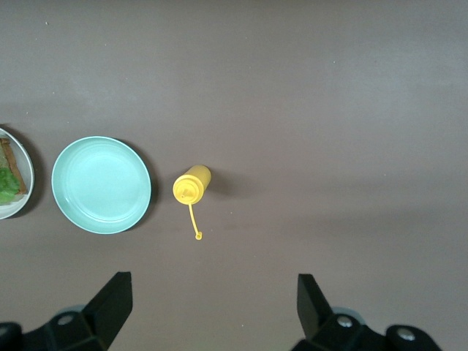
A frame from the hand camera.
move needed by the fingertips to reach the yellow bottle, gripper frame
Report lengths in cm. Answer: left 5.7 centimetres, up 1.2 centimetres, forward 26.4 centimetres
